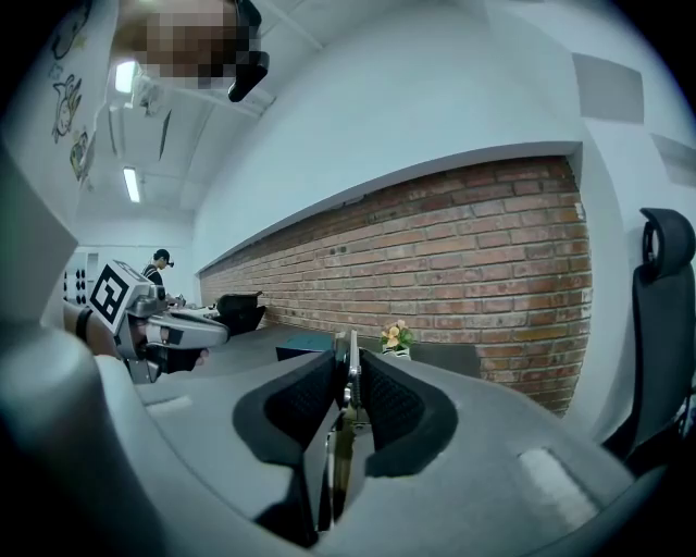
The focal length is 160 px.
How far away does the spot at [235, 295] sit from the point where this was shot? 93.8 cm
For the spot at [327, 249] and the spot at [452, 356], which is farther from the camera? the spot at [327, 249]
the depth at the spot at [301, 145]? 80.6 cm
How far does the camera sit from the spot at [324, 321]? 92.3 cm
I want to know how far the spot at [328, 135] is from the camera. 69.0 cm
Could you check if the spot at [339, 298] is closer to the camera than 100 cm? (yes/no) yes
